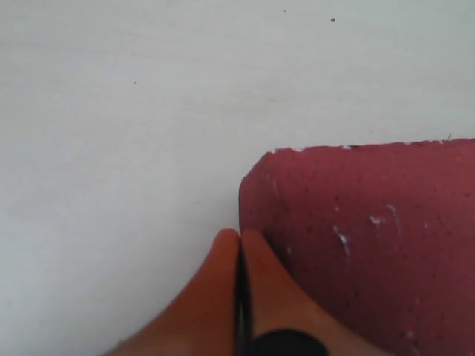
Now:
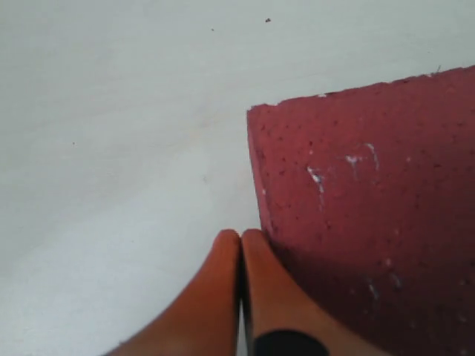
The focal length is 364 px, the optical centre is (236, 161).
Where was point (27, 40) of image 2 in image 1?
out of view
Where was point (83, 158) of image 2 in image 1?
[137, 101]
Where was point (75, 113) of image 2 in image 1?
[130, 50]
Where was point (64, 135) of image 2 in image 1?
[116, 70]
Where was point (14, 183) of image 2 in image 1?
[48, 109]
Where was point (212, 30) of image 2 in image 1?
[276, 10]
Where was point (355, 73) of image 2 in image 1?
[392, 88]
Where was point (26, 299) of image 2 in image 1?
[56, 249]
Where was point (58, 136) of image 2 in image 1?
[108, 68]
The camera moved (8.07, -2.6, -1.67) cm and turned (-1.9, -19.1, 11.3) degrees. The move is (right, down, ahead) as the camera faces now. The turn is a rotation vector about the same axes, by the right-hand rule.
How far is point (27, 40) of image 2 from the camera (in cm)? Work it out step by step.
Match in image 1: out of view, so can't triangulate
Depth ≈ 20.1 cm
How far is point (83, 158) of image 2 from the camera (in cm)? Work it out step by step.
Match in image 1: (137, 101)
Lens distortion: small
With the camera's turn undone = (137, 101) rotated by (1.9, 19.1, -11.3) degrees = (249, 99)
Shift in x = 249 − 83 = 166 px
Pixels from centre = 249 − 236 = 13 px
Depth = (focal length × move right − pixels from centre × move ahead) ÷ shift = (364 × 8.07 − 13 × (-1.67)) ÷ 166 = (2937.48 − (-21.71)) ÷ 166 = 2959.19 ÷ 166 = 17.8 cm
